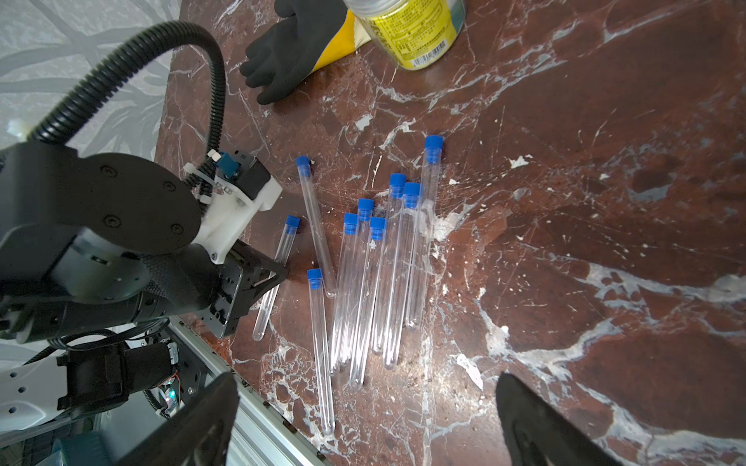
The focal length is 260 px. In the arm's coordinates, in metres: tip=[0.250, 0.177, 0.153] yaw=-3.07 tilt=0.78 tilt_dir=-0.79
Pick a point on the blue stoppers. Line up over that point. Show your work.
Blue stoppers: at (433, 146)
Where the gripper would land: (461, 316)
Gap right in the picture ~ -0.015 m
Gap up in the picture ~ 0.135 m
Picture right, in the arm's axes = (cos(yaw), sin(yaw)) = (cos(-3.07), sin(-3.07)) = (-0.997, -0.072)
Picture up, in the arm's axes = (-sin(yaw), cos(yaw)) = (0.072, -0.997)
Move = gap right * picture right + gap up * picture up = -0.015 * (-0.997, -0.072) + 0.135 * (0.072, -0.997) = (0.025, -0.134) m
Target = tip + move = (0.250, 0.177) + (0.025, -0.134) = (0.275, 0.043) m
Distance to move = sqrt(0.025**2 + (-0.134)**2) = 0.136 m
Lined up before the move (within 0.02 m)? 0.136 >= 0.02, so no
